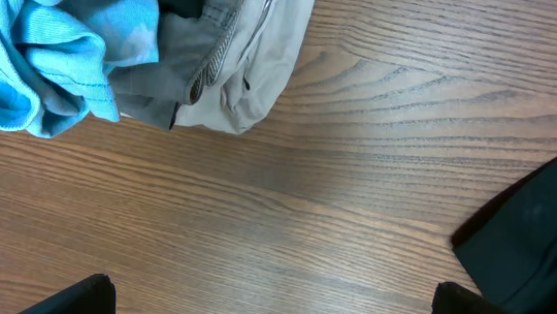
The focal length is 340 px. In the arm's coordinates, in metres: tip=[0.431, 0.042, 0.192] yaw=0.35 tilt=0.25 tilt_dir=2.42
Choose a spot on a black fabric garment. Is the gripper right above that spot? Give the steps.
Black fabric garment: at (178, 3)
Where the gripper would land: (302, 160)
Offset right in the image ≈ -0.060 m
Offset up in the image ≈ 0.098 m
Image right, in the arm's axes = (cos(yaw), sin(yaw)) = (cos(0.35), sin(0.35)) = (0.939, 0.343)
Image up, in the arm's axes = (-sin(yaw), cos(yaw)) = (-0.343, 0.939)
Move = offset right · image right + offset up · image up = -0.060 · (0.939, 0.343) + 0.098 · (-0.343, 0.939) = (-0.090, 0.071) m
Goal = tip + move = (0.431, 0.042) + (-0.090, 0.071) = (0.341, 0.113) m
Length of the move = √((-0.090)² + 0.071²) = 0.115 m
Lined up (within 0.02 m)? 0.115 ≥ 0.02, so no
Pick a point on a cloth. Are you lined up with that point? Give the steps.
Cloth: at (39, 40)
Where the gripper would land: (302, 160)
Offset right in the image ≈ -0.094 m
Offset up in the image ≈ 0.074 m
Image right, in the arm's axes = (cos(yaw), sin(yaw)) = (cos(0.35), sin(0.35)) = (0.939, 0.343)
Image up, in the arm's axes = (-sin(yaw), cos(yaw)) = (-0.343, 0.939)
Move = offset right · image right + offset up · image up = -0.094 · (0.939, 0.343) + 0.074 · (-0.343, 0.939) = (-0.114, 0.037) m
Goal = tip + move = (0.431, 0.042) + (-0.114, 0.037) = (0.317, 0.079) m
Length of the move = √((-0.114)² + 0.037²) = 0.120 m
Lined up (within 0.02 m)? 0.120 ≥ 0.02, so no
